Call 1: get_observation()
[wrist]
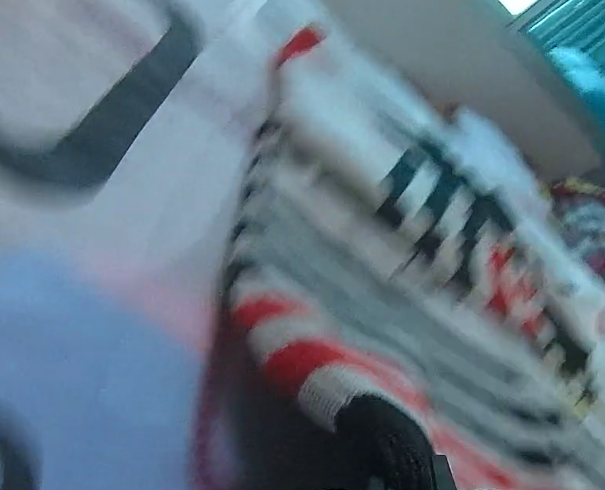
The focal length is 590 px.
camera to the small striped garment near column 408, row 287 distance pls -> Somewhere near 335 millimeters.
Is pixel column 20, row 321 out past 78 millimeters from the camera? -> Yes.
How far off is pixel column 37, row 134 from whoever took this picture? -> I'd say 200 millimeters.
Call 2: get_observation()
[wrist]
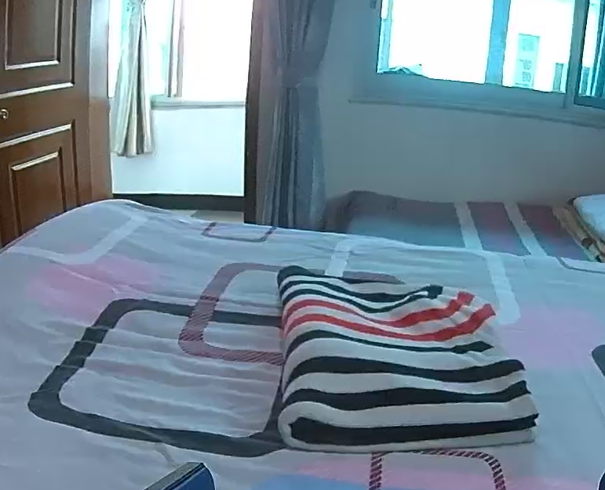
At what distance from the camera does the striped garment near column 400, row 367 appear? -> 474 millimeters, roughly.
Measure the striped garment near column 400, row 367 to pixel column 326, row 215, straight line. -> It comes to 1853 millimeters.
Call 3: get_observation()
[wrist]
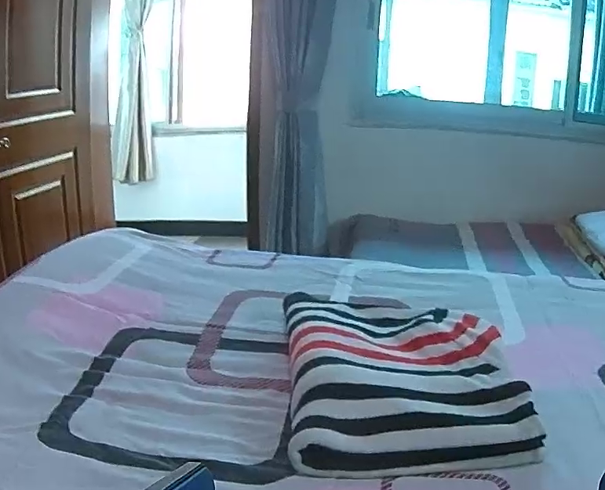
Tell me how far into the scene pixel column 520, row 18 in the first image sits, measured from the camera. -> 2010 millimeters from the camera.
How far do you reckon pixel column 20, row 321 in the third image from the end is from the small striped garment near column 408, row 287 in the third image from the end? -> I get 234 millimeters.
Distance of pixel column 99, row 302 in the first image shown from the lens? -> The camera is 175 millimeters from pixel column 99, row 302 in the first image shown.
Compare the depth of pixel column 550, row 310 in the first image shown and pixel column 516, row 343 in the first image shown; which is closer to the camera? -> Pixel column 516, row 343 in the first image shown is closest.
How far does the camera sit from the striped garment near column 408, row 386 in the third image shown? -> Somewhere near 478 millimeters.
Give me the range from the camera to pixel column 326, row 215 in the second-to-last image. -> Approximately 2314 millimeters.
